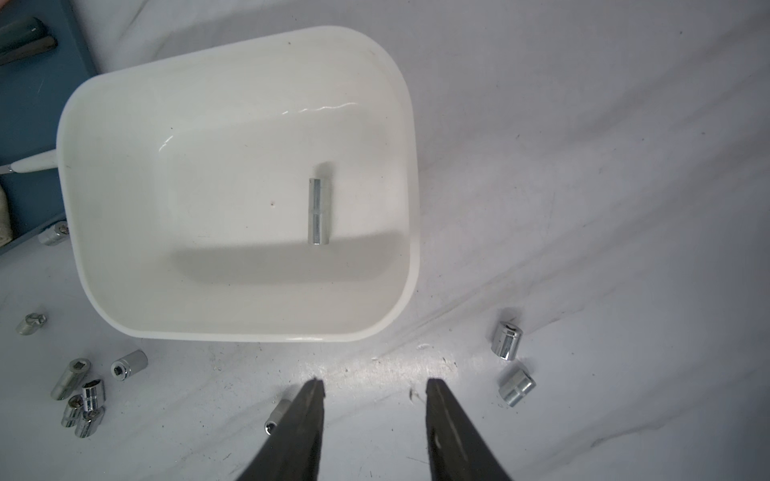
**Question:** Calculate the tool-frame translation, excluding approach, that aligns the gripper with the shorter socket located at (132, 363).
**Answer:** left: 24.1 cm, then down: 13.2 cm

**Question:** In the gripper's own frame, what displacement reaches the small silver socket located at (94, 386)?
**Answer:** left: 29.6 cm, then down: 16.6 cm, then forward: 12.4 cm

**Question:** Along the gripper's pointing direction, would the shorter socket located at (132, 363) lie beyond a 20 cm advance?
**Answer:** no

